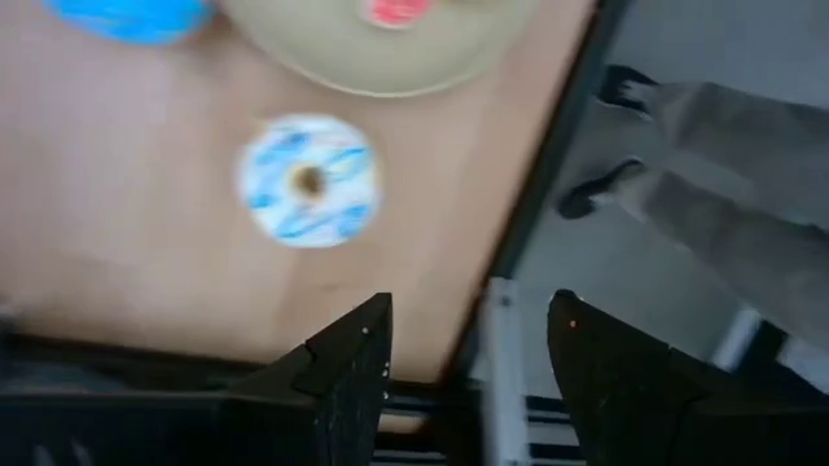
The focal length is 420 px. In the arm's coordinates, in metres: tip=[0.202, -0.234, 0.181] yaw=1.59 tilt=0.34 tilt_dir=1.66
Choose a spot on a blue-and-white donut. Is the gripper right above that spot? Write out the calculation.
Blue-and-white donut: at (308, 183)
Where the gripper would land: (349, 190)
Error right in the image ≈ -0.022 m
Error up in the image ≈ 0.004 m
Image right, in the arm's axes = (cos(yaw), sin(yaw)) = (cos(1.59), sin(1.59)) = (-0.019, 1.000)
Image up, in the arm's axes = (-sin(yaw), cos(yaw)) = (-1.000, -0.019)
Move = error right × image right + error up × image up = -0.022 × (-0.019, 1.000) + 0.004 × (-1.000, -0.019) = (-0.004, -0.022) m
New position = tip + move = (0.202, -0.234) + (-0.004, -0.022) = (0.198, -0.256) m
Length of the move = √((-0.004)² + (-0.022)²) = 0.022 m
Lined up (within 0.02 m)? 0.022 ≥ 0.02, so no
